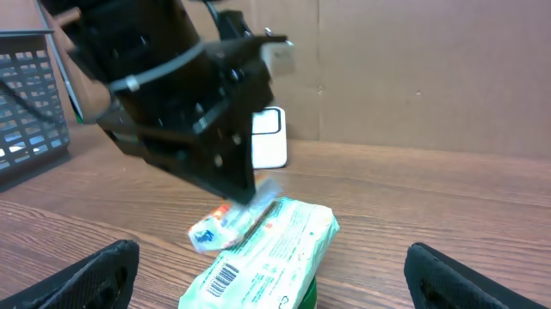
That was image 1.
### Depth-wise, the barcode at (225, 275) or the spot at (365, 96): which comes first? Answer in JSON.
{"value": "barcode at (225, 275)"}

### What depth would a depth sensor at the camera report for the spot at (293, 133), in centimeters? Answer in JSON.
{"value_cm": 67.1}

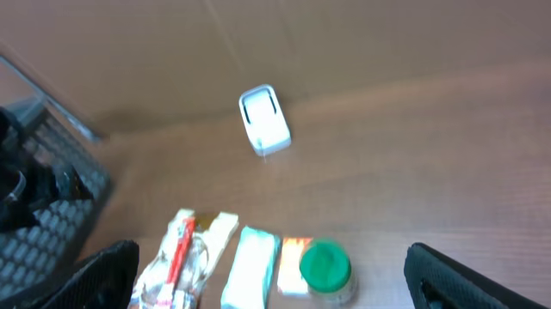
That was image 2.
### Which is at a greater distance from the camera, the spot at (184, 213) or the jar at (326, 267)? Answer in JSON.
{"value": "spot at (184, 213)"}

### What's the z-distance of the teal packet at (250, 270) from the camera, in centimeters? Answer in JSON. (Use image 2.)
{"value_cm": 45.1}

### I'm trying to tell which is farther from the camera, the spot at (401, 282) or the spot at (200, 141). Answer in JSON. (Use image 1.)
{"value": "spot at (401, 282)"}

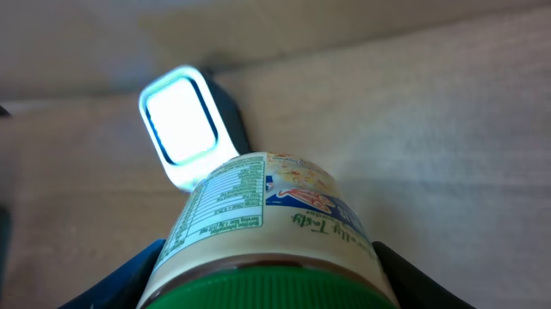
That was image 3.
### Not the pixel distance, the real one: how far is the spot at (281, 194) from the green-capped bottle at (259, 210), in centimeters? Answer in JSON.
{"value_cm": 0.9}

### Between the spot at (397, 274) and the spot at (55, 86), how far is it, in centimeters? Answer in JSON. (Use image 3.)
{"value_cm": 60.7}

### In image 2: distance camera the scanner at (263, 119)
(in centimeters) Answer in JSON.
{"value_cm": 62.6}

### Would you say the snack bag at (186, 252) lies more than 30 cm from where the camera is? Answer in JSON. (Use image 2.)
{"value": true}

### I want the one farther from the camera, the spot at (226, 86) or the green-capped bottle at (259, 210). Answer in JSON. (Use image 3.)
{"value": "spot at (226, 86)"}

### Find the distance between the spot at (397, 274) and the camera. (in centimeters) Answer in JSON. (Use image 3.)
{"value_cm": 7.1}

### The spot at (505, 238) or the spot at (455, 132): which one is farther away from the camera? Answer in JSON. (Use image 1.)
{"value": "spot at (455, 132)"}

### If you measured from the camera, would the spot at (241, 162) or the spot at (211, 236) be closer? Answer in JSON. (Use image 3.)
{"value": "spot at (211, 236)"}

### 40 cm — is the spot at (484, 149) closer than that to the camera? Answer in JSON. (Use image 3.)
{"value": true}

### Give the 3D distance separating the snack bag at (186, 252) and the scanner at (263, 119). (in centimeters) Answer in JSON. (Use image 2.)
{"value_cm": 31.5}

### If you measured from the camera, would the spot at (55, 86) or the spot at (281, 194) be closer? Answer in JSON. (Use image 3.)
{"value": "spot at (281, 194)"}

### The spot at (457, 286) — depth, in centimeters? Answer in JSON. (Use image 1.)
{"value_cm": 6.9}

